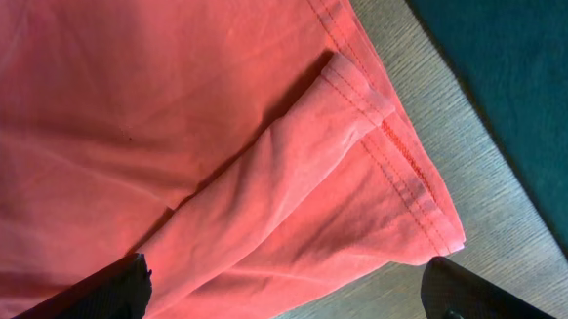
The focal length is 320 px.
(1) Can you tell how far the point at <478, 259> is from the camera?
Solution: Around 21.0cm.
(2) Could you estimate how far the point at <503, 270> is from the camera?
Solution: Around 20.9cm.
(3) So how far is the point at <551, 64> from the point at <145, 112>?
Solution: Around 24.8cm.
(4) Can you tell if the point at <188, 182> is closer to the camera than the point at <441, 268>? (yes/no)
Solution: No.
